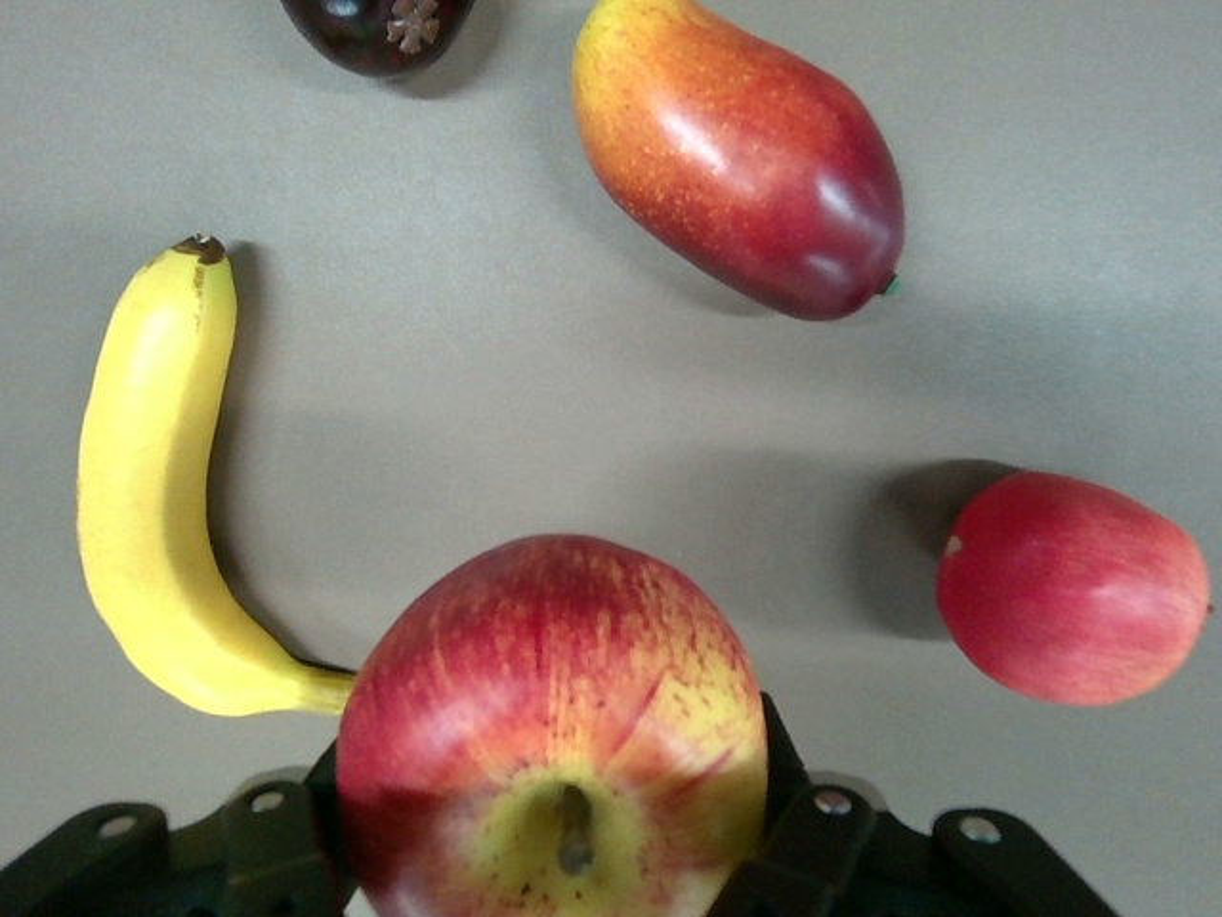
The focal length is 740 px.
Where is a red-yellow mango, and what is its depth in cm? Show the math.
Pixel: (736, 151)
Edges: (572, 65), (902, 248)
Span in pixels = sqrt((902 - 572)^2 + (248 - 65)^2) = 377 px
Actual span: about 11.4 cm
Distance = focal length * actual span / span in pixels = 740 * 11.4 / 377 = 22.4 cm
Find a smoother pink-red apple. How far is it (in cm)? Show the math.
Pixel: (1074, 591)
Edges: (1020, 692), (1119, 494)
Span in pixels = sqrt((1119 - 1020)^2 + (692 - 494)^2) = 221 px
Actual span: about 7.2 cm
Distance = focal length * actual span / span in pixels = 740 * 7.2 / 221 = 24.1 cm
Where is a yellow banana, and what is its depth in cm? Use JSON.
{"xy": [144, 497], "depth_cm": 26.4}
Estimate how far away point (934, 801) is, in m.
0.321
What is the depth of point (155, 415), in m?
0.256
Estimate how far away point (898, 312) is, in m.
0.270
